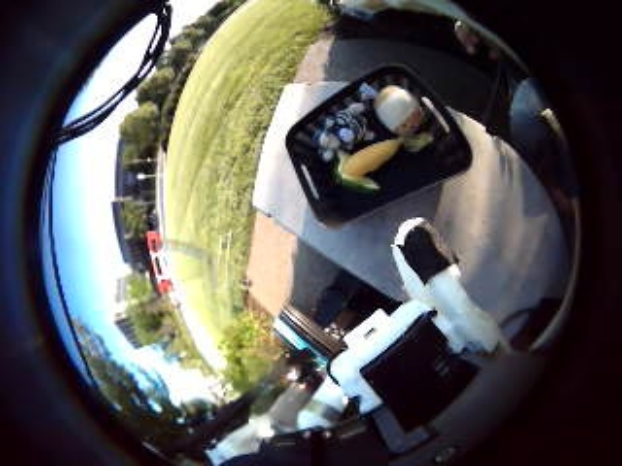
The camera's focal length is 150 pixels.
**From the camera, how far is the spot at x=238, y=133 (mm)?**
1547 millimeters

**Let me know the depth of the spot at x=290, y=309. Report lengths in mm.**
443 millimeters

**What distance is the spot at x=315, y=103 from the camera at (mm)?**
439 millimeters

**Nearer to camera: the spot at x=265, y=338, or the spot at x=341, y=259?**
The spot at x=341, y=259

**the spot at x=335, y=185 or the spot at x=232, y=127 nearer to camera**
The spot at x=335, y=185

